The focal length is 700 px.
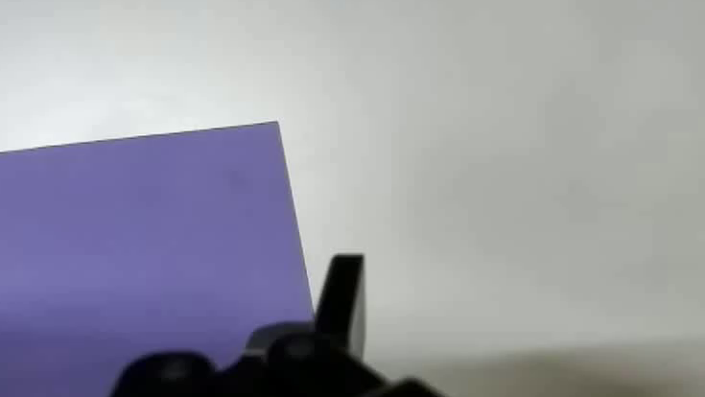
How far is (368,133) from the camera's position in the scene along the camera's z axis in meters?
0.448

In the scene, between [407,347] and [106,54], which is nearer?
[106,54]

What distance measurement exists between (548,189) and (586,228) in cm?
4.2

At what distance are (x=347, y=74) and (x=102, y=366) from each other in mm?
261

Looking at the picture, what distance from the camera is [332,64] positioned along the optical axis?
1.417ft

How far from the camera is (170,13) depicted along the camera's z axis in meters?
0.420

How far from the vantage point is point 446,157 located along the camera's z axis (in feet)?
1.491

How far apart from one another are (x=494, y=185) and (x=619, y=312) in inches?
5.57

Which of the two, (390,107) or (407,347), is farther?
(407,347)

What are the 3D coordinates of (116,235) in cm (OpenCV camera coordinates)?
(-14.9, 2.4, 46.6)

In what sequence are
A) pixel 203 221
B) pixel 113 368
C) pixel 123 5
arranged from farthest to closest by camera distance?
pixel 113 368, pixel 203 221, pixel 123 5

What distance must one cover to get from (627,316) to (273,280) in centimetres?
25.8

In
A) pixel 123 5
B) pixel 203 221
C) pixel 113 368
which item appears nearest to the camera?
pixel 123 5

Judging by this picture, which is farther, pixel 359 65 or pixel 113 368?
pixel 113 368

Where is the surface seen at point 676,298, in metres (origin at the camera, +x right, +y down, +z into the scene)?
(0.239, 0.074, 0.497)

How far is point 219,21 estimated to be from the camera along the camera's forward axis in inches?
16.60

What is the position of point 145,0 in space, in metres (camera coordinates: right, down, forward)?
(-0.117, -0.113, 0.417)

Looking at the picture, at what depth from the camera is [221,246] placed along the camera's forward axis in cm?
47.2

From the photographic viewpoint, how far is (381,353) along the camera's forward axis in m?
0.503

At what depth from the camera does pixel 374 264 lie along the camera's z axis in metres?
0.479

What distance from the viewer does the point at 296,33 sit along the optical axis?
425 mm

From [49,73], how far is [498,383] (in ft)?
1.193

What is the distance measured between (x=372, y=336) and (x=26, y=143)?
9.90 inches
